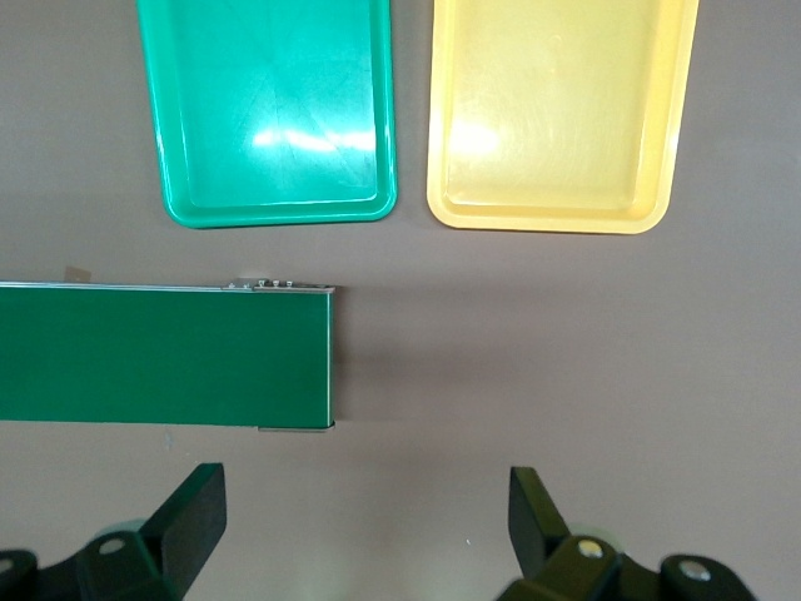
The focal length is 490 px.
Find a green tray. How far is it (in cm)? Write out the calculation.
Position in the image: (270, 90)
Edge pixels: (152, 114), (392, 104)
Size in the image = √((392 − 152)² + (114 − 104)²) = 240 px
True size ≈ 25.3 cm
Depth = focal length × true size ÷ size in the image = 490 × 25.3 ÷ 240 = 51.7 cm
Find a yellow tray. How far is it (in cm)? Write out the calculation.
Position in the image: (557, 94)
Edge pixels: (430, 109), (680, 117)
Size in the image = √((680 − 430)² + (117 − 109)²) = 250 px
True size ≈ 26.5 cm
Depth = focal length × true size ÷ size in the image = 490 × 26.5 ÷ 250 = 51.9 cm
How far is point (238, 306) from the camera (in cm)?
50.1
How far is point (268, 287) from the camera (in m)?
0.501
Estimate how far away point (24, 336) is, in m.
0.503
